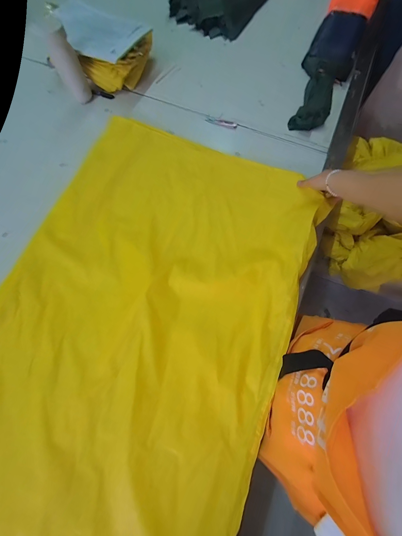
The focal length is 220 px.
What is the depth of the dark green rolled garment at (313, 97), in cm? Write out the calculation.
Edges: (326, 73), (296, 131)
True span ≈ 20.3 cm
Apparent span = √((326 − 296)² + (131 − 73)²) = 65 px
Distance from the camera = focal length × true span / apparent span = 220 × 20.3 / 65 = 68.7 cm
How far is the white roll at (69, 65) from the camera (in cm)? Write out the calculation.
Edges: (50, 32), (86, 103)
True span ≈ 23.4 cm
Apparent span = √((86 − 50)² + (103 − 32)²) = 80 px
Distance from the camera = focal length × true span / apparent span = 220 × 23.4 / 80 = 64.3 cm
